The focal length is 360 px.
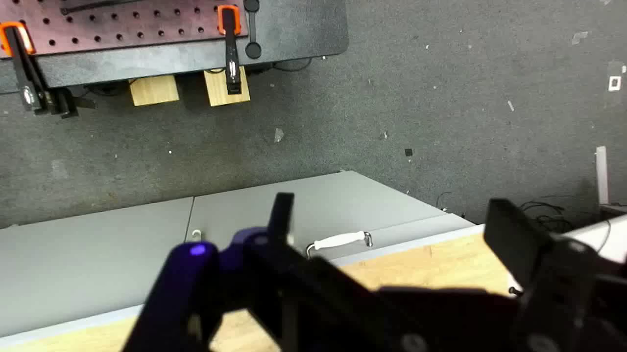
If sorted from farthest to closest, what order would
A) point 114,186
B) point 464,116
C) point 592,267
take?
1. point 464,116
2. point 114,186
3. point 592,267

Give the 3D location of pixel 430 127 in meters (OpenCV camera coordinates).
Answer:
(0.482, -0.204, 1.505)

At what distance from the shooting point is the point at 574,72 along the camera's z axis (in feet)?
5.429

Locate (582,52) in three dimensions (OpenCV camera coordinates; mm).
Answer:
(1220, -571, 1647)

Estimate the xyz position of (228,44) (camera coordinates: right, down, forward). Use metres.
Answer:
(-0.114, -0.172, 0.467)

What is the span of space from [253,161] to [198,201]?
24.6 centimetres

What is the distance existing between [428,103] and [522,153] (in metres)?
0.560

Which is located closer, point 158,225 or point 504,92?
point 158,225

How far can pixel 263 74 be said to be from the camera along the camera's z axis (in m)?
1.281

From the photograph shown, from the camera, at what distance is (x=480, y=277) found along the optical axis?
2.248 feet

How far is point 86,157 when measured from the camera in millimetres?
1184

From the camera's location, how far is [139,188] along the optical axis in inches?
49.06

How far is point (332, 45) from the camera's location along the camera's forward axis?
520mm

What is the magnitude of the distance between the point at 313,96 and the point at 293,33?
2.785 feet

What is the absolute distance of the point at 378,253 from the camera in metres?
0.629

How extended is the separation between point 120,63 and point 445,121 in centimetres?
133.3

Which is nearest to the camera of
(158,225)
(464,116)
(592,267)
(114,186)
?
(592,267)

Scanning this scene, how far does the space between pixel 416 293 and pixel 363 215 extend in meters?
0.770

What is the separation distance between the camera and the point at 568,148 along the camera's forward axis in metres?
1.736

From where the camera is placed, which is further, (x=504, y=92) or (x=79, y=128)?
(x=504, y=92)

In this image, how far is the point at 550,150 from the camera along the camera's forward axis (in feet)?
5.607

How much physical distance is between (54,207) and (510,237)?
141.2 centimetres

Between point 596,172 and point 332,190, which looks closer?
point 332,190
